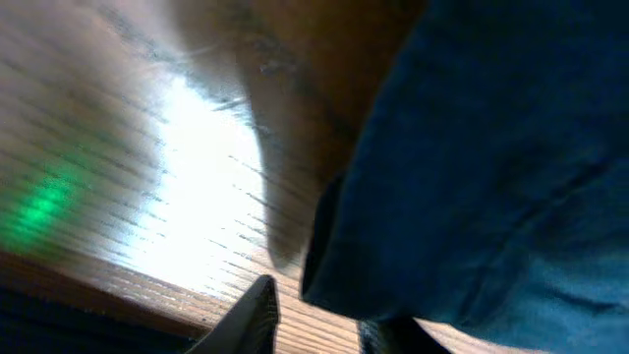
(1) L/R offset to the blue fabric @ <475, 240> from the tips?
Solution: Roughly 3.9 cm to the right for the blue fabric @ <475, 240>.
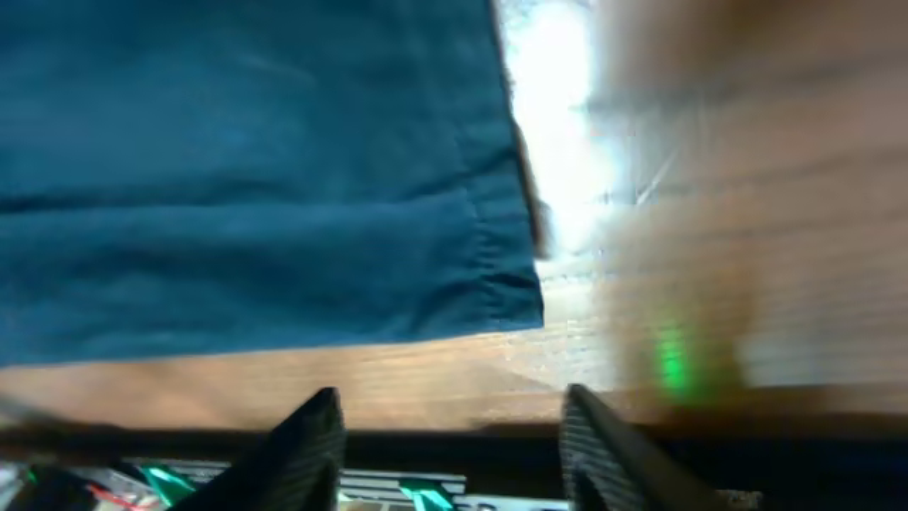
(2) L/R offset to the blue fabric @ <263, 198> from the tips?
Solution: Roughly 5.0 cm to the left for the blue fabric @ <263, 198>.
